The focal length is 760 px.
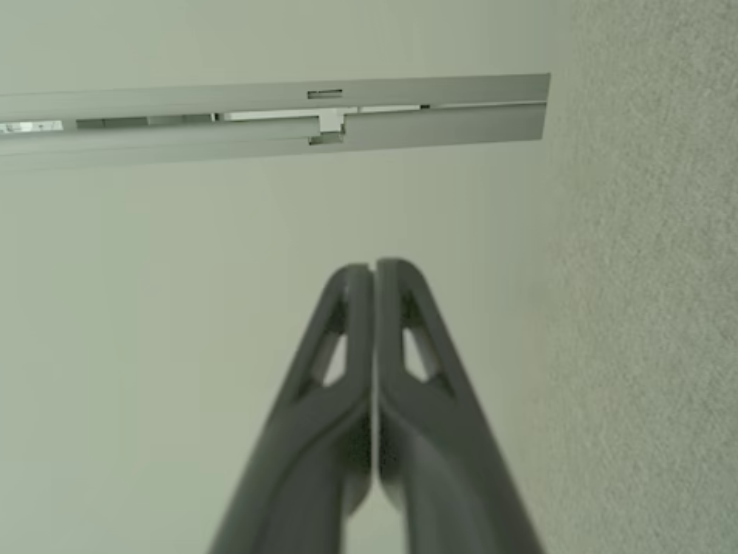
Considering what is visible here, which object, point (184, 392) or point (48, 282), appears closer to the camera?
point (48, 282)

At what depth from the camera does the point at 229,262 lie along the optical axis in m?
0.86

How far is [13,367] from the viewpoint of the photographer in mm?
920

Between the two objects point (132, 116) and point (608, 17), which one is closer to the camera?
point (608, 17)

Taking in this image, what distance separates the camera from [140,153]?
30.25 inches

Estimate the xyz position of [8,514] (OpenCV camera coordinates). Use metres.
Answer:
(-0.502, 0.331, 1.070)

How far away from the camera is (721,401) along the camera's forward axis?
0.24 meters

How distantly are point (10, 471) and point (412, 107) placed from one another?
0.72m

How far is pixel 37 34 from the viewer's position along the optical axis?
691mm

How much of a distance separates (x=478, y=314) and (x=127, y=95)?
47.1 centimetres

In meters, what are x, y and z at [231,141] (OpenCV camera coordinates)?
(-0.140, -0.139, 0.770)

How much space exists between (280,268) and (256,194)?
0.326ft

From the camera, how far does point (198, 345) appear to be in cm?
92.1

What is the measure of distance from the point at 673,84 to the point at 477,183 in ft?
1.85

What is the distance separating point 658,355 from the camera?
0.28 meters

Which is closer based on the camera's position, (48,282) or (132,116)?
(132,116)

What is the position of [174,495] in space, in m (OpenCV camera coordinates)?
(-0.269, 0.302, 1.071)

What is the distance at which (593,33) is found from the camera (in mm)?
330

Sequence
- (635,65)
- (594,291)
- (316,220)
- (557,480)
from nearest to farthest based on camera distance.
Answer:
(635,65) → (594,291) → (557,480) → (316,220)

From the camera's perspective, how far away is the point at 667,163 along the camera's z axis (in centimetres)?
26.5

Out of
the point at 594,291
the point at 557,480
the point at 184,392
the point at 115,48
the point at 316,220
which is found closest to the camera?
the point at 594,291

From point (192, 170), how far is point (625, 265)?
1.880 feet

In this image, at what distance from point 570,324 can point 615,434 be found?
66 millimetres
